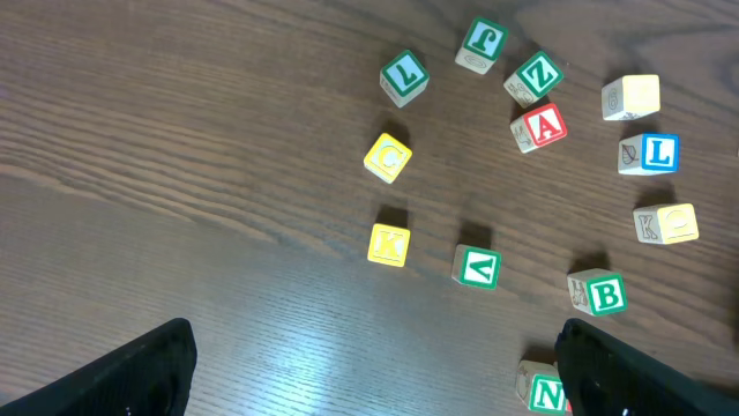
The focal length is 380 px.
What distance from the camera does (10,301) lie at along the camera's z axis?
0.330 metres

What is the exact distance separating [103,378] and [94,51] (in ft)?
1.241

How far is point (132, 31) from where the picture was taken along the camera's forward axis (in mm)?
337

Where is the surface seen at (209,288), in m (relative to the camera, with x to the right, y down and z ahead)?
(-0.144, 0.071, 0.331)

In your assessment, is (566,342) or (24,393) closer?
(566,342)

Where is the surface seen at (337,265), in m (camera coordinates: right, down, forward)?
(-0.030, 0.050, 0.332)

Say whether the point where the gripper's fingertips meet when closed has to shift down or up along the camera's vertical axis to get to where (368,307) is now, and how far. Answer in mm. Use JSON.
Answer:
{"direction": "down", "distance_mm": 54}

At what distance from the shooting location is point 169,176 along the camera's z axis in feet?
1.095

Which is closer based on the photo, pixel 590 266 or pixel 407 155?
pixel 407 155

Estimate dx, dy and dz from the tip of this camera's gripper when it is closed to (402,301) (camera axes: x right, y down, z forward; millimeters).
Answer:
(28, 48, 236)

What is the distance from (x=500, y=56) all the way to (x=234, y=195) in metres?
0.270

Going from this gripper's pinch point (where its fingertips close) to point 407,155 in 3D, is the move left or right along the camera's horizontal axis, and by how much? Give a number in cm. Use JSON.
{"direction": "right", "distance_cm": 2.9}

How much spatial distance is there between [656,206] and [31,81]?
55.9 centimetres

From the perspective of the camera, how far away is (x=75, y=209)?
33.2 centimetres

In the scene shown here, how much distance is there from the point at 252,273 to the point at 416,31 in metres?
0.261

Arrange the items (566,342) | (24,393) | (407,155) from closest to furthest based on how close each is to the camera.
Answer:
1. (566,342)
2. (407,155)
3. (24,393)

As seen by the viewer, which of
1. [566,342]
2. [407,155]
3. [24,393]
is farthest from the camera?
[24,393]

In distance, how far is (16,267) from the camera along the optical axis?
331mm

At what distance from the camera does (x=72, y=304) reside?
1.084 ft

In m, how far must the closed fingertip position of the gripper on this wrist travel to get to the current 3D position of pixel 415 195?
0.246

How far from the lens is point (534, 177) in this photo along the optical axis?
13.17 inches

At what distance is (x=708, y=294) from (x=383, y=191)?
30.5 centimetres

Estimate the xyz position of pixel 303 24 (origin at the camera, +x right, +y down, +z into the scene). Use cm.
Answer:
(-6.3, -16.6, 33.8)

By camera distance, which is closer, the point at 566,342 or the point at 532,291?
the point at 566,342

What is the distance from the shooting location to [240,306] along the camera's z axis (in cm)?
33.1

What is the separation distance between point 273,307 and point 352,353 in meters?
0.081

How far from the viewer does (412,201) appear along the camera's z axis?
334 millimetres
